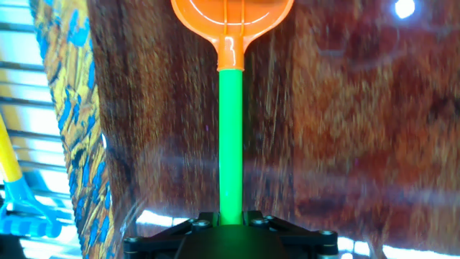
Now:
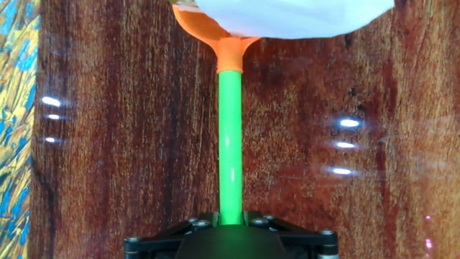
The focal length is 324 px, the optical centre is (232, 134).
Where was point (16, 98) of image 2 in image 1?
[76, 76]
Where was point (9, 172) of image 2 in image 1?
[84, 148]
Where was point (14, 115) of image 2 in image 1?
[78, 94]
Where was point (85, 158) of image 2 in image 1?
[156, 138]
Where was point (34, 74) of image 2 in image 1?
[90, 50]
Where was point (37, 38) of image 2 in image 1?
[87, 8]
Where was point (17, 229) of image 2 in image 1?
[101, 196]
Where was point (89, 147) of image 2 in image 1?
[160, 128]
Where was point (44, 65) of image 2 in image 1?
[99, 39]
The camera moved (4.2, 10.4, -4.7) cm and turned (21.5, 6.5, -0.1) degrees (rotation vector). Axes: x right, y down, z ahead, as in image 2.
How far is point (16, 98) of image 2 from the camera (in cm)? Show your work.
Match in image 1: (76, 76)
Lens distortion: small
With the camera's turn undone = (76, 76) rotated by (-21.5, -6.5, 0.1) degrees = (27, 199)
Disparity in y = 199 - 98 = 101 px
Pixels from centre = 199 - 134 = 65 px
Depth = (focal length * move down - pixels from centre * move ahead) / disparity = (324 * 10.4 - 65 * (-4.7)) / 101 = (3369.6 - (-305.5)) / 101 = 3675.1 / 101 = 36.4 cm
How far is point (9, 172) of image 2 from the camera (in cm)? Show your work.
Match in image 1: (84, 148)
Lens distortion: small
With the camera's turn undone = (84, 148) rotated by (-21.5, -6.5, 0.1) degrees = (19, 283)
Disparity in y = 283 - 172 = 111 px
Pixels from centre = 283 - 134 = 149 px
Depth = (focal length * move down - pixels from centre * move ahead) / disparity = (324 * 10.4 - 149 * (-4.7)) / 111 = (3369.6 - (-700.3)) / 111 = 4069.9 / 111 = 36.7 cm
